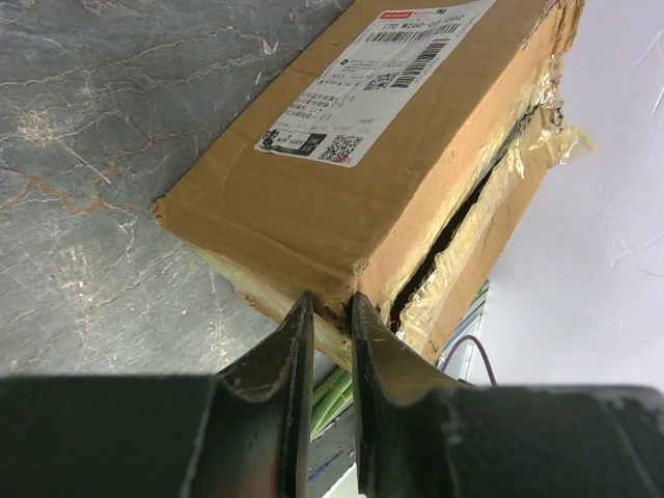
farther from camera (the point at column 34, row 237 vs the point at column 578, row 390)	the point at column 34, row 237
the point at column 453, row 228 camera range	19.7 cm
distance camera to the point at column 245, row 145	20.5 cm
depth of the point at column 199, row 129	21.8 cm
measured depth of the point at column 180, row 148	21.3 cm
